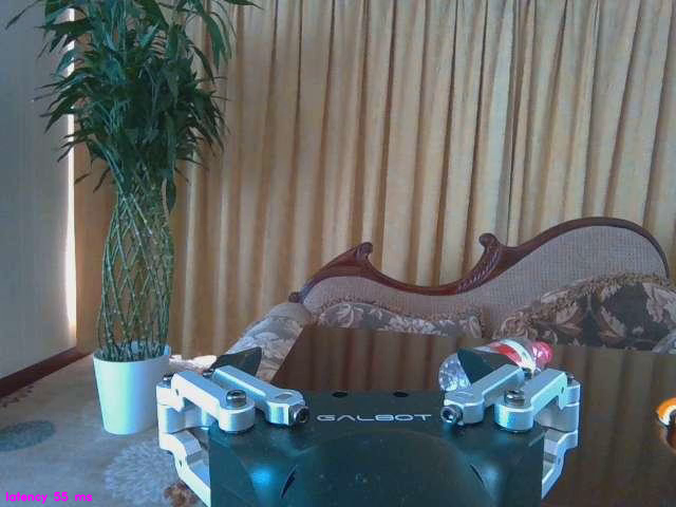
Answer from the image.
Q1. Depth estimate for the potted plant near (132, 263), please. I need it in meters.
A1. 1.75m

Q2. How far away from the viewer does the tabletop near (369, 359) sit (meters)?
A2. 0.60m

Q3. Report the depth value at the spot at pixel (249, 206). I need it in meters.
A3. 2.45m

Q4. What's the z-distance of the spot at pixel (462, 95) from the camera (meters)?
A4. 2.30m

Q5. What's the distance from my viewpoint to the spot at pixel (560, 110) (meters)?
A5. 2.33m

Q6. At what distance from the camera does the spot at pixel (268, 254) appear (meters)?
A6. 2.49m

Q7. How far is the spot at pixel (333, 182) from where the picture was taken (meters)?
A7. 2.42m

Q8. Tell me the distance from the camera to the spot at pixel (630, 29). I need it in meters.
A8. 2.25m

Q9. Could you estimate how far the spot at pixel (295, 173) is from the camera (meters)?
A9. 2.42m

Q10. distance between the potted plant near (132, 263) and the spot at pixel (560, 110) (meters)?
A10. 2.37m

